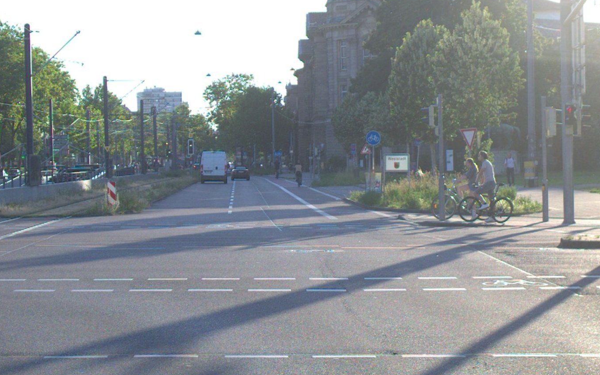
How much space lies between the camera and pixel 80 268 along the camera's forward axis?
21974 millimetres

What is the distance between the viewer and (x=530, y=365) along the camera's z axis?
1165 cm

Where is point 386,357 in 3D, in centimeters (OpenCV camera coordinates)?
(68, 133, 1196)

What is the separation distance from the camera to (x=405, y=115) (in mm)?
70461

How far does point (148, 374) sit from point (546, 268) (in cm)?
1160

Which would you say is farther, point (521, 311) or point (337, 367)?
point (521, 311)

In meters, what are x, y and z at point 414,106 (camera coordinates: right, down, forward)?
(5.26, -3.73, 69.88)

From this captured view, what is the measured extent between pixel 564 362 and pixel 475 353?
0.80m

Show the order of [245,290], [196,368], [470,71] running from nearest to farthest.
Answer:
1. [196,368]
2. [245,290]
3. [470,71]

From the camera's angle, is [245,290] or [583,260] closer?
[245,290]

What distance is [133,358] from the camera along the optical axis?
39.0 ft

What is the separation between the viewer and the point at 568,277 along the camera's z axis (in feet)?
65.5

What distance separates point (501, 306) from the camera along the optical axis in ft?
53.7

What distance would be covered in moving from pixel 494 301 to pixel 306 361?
5450mm

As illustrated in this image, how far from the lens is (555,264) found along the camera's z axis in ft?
74.2

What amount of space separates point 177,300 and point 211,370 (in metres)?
5.60

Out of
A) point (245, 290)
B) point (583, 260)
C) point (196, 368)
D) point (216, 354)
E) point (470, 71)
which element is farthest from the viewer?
point (470, 71)

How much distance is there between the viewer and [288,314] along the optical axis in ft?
50.7

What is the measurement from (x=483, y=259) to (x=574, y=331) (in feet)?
32.8

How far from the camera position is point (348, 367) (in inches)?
452

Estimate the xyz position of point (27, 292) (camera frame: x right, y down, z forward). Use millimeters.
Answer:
(-3245, 1240, 17955)

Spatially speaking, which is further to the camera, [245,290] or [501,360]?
[245,290]

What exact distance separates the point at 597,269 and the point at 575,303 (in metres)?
5.15
